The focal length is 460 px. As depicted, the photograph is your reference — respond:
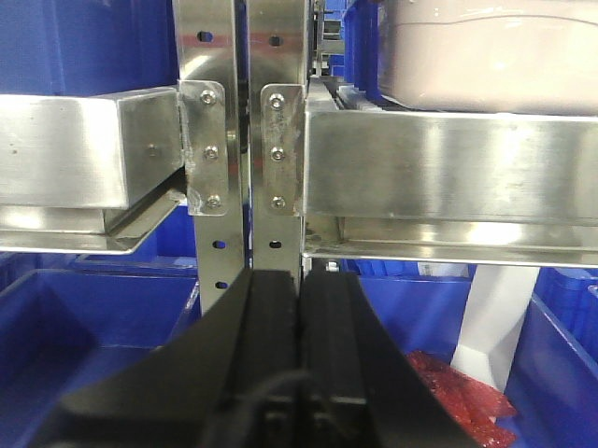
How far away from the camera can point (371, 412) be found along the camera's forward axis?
63mm

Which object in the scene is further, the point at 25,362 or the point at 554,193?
the point at 25,362

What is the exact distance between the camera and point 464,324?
2.930ft

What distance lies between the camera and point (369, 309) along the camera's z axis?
9.5 centimetres

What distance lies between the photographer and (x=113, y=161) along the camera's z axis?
0.275 meters

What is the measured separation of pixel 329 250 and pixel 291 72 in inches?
5.83

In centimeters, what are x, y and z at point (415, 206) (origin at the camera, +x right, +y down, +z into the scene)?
(7.6, 0.1, 27.7)

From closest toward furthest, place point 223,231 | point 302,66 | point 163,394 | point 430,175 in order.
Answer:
point 163,394 < point 430,175 < point 302,66 < point 223,231

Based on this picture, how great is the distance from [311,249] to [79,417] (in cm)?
35.6

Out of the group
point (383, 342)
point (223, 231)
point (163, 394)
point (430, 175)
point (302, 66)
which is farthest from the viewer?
point (223, 231)

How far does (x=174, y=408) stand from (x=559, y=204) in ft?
0.926

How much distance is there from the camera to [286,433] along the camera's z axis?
68 millimetres

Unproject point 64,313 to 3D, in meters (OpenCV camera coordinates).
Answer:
(-0.447, 0.217, 0.925)

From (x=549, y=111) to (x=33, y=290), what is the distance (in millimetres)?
938

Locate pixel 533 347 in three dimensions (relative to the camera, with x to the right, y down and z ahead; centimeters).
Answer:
(43.8, 25.7, 83.0)

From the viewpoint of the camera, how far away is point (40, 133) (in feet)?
0.898

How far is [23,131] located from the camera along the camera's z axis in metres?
0.273

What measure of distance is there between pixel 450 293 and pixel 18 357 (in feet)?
2.742

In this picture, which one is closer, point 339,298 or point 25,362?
point 339,298

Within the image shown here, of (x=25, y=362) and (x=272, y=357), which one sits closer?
(x=272, y=357)

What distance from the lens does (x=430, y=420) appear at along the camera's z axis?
62 millimetres

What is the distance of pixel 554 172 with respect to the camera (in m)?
0.272

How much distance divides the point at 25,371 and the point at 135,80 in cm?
69.7
